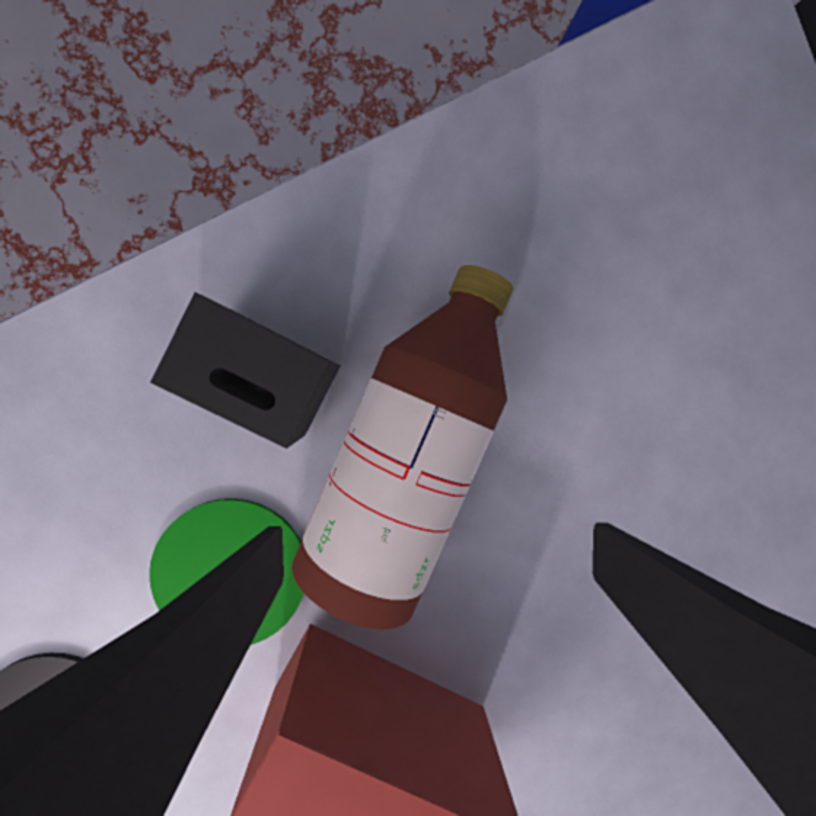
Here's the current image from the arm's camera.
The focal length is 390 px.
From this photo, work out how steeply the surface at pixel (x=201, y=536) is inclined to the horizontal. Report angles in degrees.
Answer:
0
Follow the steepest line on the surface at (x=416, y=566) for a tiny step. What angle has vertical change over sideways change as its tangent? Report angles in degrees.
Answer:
35
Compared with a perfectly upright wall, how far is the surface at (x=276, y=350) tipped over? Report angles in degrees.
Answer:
90
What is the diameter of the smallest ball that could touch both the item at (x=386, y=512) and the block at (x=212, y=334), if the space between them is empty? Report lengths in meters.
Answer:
0.020
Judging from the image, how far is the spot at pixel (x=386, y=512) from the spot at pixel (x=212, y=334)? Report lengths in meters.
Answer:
0.114
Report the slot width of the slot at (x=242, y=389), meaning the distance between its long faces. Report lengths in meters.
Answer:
0.010
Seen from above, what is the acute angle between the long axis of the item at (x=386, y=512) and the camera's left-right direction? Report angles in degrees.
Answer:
67
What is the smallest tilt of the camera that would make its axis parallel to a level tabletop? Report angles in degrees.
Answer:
84
